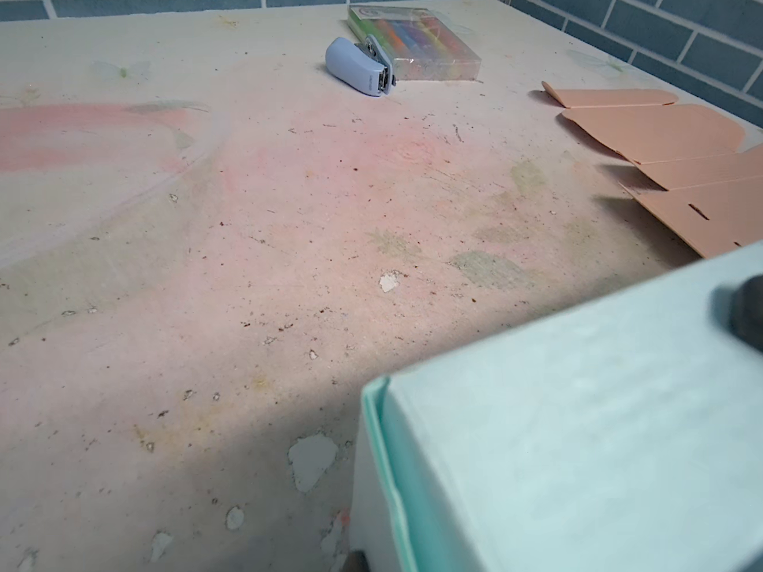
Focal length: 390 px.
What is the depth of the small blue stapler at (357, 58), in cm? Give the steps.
Actual span ≈ 6.5 cm
Edge pixels: (332, 43), (395, 81)
Span in pixels = √((395 − 332)² + (81 − 43)²) = 74 px
Distance from the camera = focal length × actual span ÷ span in pixels = 390 × 6.5 ÷ 74 = 34.3 cm
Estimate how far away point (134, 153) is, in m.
0.254
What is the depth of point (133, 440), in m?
0.149
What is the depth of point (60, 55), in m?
0.316
